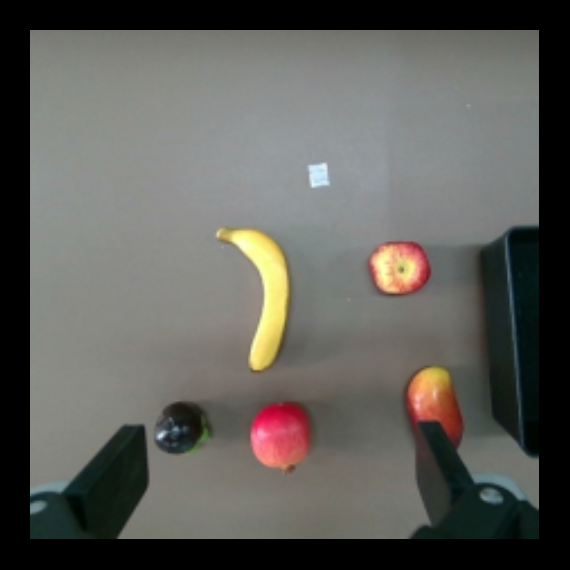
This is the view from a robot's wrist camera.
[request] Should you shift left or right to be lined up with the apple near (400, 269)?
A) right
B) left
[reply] A)
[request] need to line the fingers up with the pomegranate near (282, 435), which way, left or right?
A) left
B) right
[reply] A)
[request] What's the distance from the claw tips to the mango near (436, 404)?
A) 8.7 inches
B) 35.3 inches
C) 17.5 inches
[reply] C)
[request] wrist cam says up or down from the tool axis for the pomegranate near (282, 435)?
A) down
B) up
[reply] A)
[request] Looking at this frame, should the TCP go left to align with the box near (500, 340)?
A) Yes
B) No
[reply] B)
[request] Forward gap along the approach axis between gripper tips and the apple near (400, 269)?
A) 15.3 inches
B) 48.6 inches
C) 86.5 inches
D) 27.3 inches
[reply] A)
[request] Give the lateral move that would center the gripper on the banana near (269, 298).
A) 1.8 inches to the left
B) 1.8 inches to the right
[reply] A)
